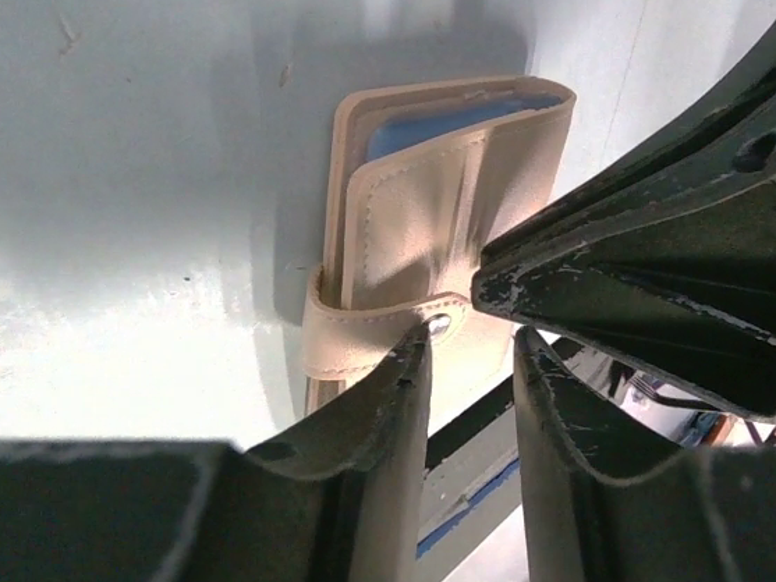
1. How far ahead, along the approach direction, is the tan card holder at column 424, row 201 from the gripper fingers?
1.6 cm.
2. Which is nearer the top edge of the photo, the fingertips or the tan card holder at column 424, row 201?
The tan card holder at column 424, row 201.
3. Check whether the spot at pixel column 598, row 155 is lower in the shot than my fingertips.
No.
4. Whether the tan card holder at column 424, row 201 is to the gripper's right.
No.
